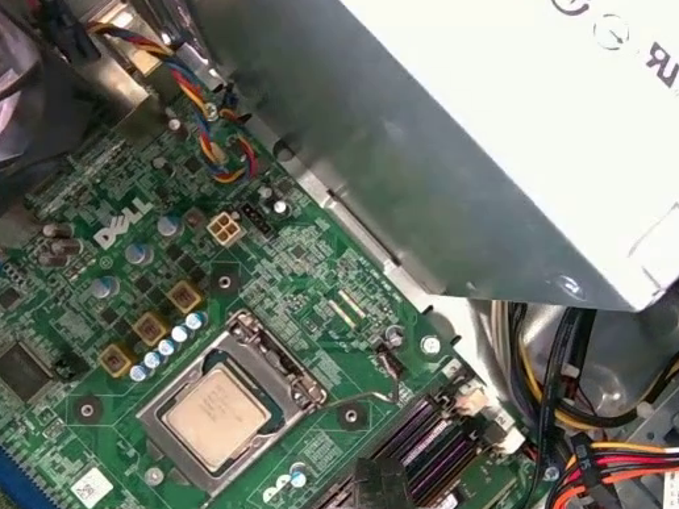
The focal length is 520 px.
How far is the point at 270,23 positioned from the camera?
114 millimetres

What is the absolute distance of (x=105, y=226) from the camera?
8.41 inches

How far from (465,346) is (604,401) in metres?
0.07

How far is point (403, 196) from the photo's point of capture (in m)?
0.14

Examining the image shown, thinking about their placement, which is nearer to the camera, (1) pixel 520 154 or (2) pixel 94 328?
(1) pixel 520 154

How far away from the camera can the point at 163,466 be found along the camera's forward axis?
207 mm

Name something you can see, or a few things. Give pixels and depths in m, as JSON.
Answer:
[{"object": "cpu", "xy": [216, 417], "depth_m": 0.205}, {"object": "green motherboard", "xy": [83, 324], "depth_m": 0.211}]

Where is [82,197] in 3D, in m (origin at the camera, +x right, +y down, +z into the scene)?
(-0.106, -0.023, 0.214)

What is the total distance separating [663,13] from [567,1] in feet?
0.05

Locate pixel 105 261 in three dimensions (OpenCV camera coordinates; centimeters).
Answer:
(-9.5, 0.3, 21.3)

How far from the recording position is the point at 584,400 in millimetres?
219

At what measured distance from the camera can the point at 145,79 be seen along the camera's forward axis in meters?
0.19

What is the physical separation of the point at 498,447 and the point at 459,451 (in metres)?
0.02

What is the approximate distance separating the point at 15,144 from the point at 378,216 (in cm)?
11.7

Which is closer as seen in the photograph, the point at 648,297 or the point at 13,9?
the point at 648,297

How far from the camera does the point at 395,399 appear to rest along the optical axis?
21.4 cm

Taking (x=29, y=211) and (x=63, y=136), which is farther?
(x=29, y=211)

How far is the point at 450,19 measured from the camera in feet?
0.25
